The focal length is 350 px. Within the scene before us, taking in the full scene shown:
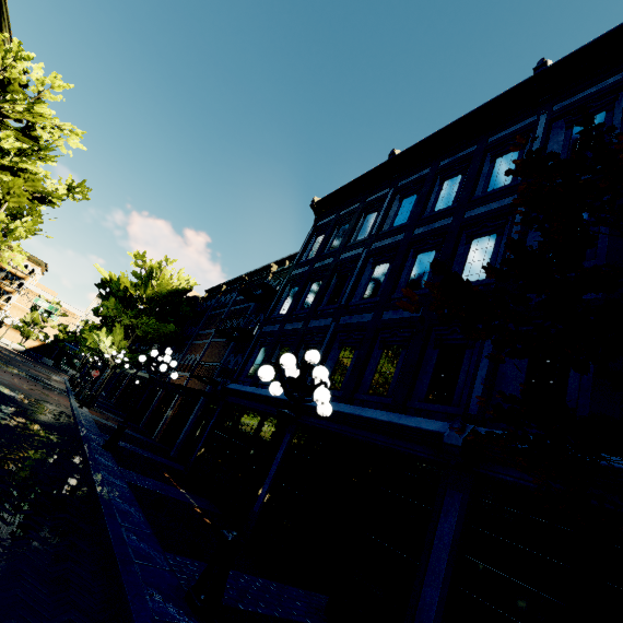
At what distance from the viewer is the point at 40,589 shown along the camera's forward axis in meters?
3.44

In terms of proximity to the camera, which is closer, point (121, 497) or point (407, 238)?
point (121, 497)

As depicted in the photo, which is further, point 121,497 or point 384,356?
point 384,356

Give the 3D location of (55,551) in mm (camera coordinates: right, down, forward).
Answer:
(-3221, 3021, 4230)

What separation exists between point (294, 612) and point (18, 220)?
2153 cm

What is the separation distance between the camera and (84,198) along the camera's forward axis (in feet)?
67.3

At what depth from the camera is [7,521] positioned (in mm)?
4348

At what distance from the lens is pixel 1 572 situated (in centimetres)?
341

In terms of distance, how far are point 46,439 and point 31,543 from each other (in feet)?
20.6

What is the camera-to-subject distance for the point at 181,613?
3.96 m

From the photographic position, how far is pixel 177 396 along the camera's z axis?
2092 centimetres

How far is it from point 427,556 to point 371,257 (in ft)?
28.4

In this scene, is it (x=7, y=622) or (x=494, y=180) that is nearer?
(x=7, y=622)

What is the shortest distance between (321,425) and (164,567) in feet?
15.1

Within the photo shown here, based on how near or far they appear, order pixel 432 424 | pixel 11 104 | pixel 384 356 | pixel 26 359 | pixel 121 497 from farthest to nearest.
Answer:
pixel 26 359
pixel 11 104
pixel 384 356
pixel 121 497
pixel 432 424

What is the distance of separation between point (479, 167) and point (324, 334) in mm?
6626

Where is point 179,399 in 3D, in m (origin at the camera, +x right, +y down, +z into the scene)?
(-7.97, 5.34, 20.78)

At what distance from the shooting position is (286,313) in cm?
1397

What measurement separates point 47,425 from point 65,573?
9.00m

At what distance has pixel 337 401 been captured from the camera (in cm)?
914

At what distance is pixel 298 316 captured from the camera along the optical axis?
13037 mm

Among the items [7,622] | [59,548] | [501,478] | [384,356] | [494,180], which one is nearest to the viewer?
[7,622]

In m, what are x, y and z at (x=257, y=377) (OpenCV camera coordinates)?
(-1.98, 2.43, 12.69)
